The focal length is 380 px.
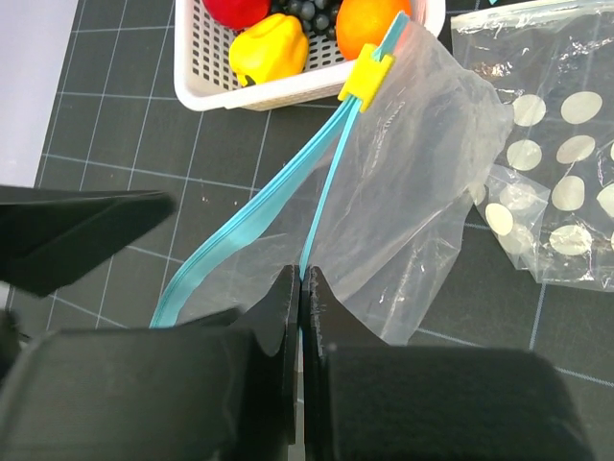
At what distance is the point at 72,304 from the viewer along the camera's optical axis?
1.832 ft

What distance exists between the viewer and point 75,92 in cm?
61.2

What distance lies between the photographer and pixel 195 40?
397 millimetres

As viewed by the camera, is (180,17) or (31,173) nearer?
(180,17)

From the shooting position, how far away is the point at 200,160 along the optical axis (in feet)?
1.614

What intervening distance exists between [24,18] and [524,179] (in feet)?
2.548

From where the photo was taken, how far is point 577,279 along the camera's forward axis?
12.02 inches

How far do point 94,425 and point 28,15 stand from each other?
2.708 ft

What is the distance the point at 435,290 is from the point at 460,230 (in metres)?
0.062

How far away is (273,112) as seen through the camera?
45.6cm

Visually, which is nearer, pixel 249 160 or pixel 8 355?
pixel 8 355

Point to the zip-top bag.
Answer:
[422,183]

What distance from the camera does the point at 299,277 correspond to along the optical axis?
0.429ft

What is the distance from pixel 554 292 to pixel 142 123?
0.547 meters

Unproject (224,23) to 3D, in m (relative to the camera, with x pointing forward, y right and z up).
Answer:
(0.403, -0.090, 0.223)

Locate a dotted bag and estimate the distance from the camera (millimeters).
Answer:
[556, 163], 324 millimeters

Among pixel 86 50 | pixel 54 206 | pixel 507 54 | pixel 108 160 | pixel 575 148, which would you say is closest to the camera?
pixel 54 206

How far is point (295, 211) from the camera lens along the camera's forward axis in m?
0.422

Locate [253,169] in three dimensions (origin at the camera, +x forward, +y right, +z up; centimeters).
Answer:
(45.8, -6.7, 7.4)
